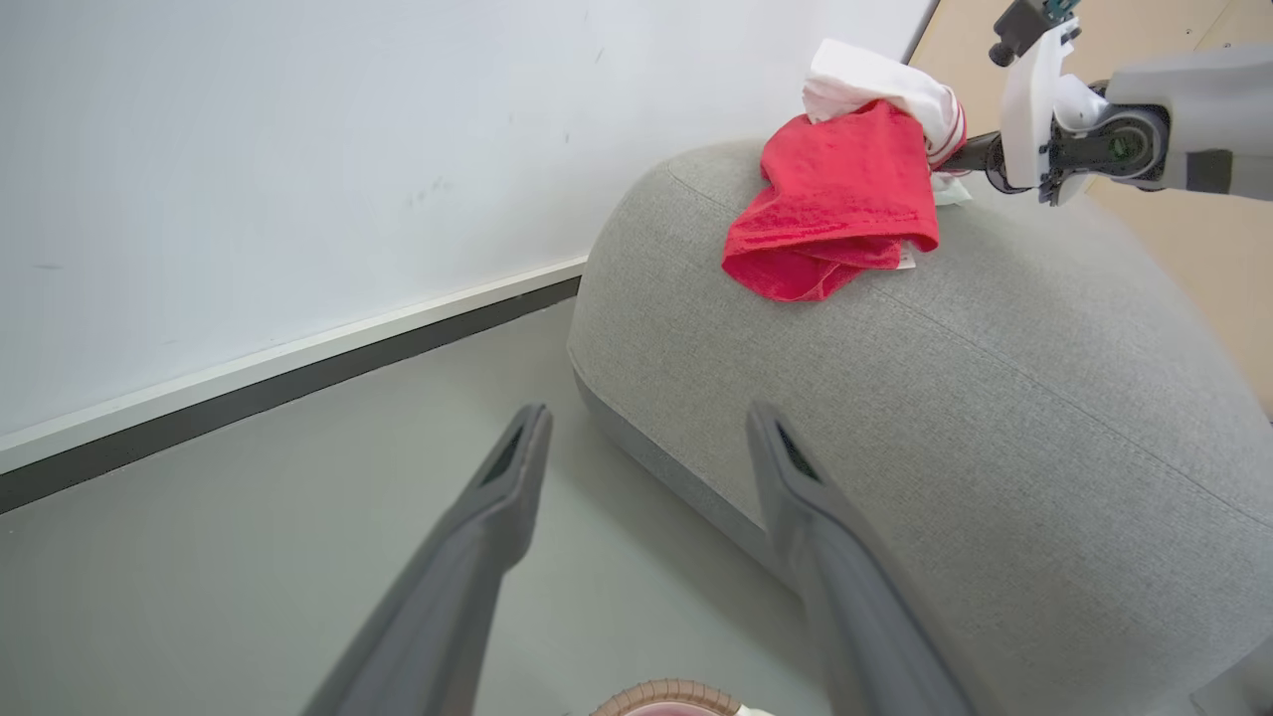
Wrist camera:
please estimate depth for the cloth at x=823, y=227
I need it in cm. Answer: 31.4 centimeters.
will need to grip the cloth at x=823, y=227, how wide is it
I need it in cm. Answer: 13.1 centimeters.
